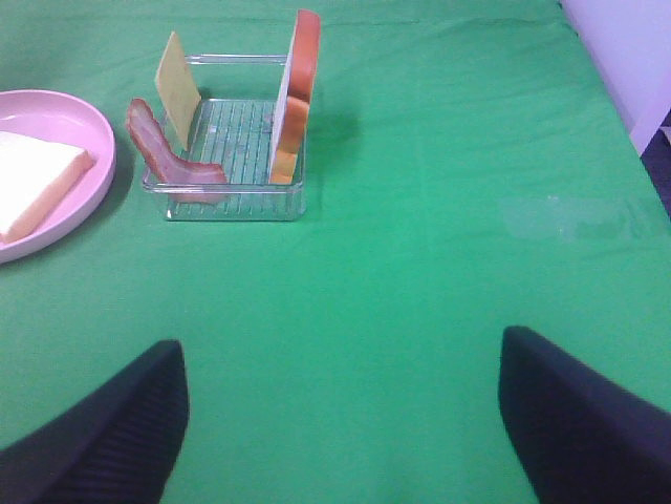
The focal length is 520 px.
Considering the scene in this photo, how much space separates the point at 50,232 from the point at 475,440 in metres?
0.354

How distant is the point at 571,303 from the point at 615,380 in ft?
1.154

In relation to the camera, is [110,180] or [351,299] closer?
[351,299]

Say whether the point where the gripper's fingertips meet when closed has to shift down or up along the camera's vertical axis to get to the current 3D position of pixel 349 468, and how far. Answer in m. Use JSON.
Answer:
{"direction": "down", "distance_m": 0.117}

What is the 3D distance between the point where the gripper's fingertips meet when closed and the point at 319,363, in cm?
26.4

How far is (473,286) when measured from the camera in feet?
1.380

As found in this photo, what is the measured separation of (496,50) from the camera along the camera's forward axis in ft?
2.089

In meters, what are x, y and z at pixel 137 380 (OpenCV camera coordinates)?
(-0.038, 0.028, 0.101)

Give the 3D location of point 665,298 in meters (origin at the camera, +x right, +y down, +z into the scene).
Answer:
(0.259, 0.051, 0.416)

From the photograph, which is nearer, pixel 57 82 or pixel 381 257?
pixel 381 257

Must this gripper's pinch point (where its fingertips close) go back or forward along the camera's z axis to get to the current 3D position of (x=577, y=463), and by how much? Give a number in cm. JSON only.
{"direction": "back", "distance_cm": 2.5}

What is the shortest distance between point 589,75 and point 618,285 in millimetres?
296

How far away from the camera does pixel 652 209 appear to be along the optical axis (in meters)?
0.477

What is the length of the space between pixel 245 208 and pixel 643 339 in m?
0.330

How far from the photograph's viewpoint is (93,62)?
0.608m

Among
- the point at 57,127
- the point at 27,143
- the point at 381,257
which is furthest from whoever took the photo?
the point at 57,127

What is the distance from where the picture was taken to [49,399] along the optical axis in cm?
35.8

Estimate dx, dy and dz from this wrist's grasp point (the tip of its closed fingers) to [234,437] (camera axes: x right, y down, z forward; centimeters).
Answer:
(-6.6, 10.1, 22.3)

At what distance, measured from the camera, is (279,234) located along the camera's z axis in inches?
17.79

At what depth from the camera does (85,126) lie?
0.515 metres

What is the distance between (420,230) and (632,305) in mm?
173

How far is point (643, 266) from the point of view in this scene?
43.6 cm

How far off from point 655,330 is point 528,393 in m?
0.350

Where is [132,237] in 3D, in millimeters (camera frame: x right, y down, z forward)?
(-172, 4, 447)

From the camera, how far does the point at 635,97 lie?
638mm

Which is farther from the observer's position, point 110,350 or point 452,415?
point 110,350

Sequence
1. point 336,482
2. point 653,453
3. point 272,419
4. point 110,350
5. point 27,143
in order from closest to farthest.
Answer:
point 653,453 → point 336,482 → point 272,419 → point 110,350 → point 27,143
